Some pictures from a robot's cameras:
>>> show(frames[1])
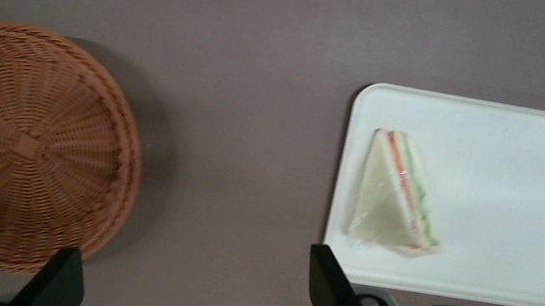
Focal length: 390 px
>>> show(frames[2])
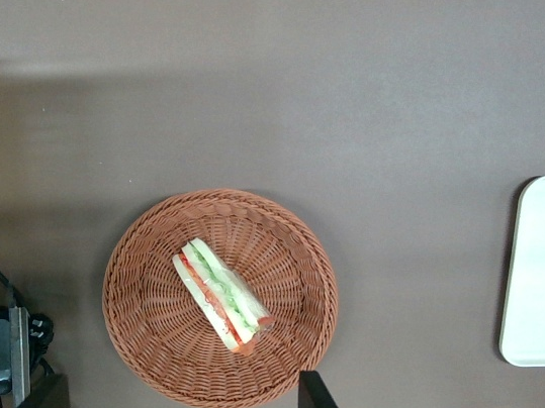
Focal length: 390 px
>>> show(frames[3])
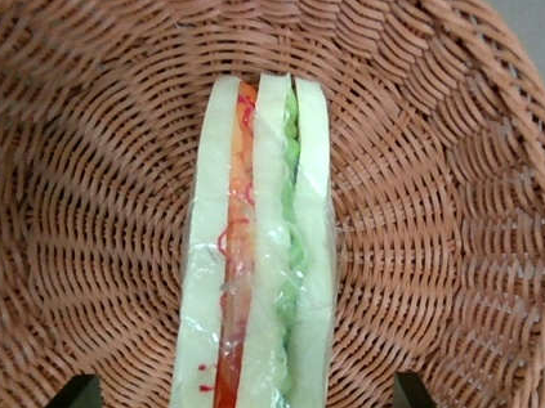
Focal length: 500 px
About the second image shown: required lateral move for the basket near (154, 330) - Left
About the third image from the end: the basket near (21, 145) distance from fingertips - 41 cm
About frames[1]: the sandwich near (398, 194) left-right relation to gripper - Right
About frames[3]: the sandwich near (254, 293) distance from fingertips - 3 cm
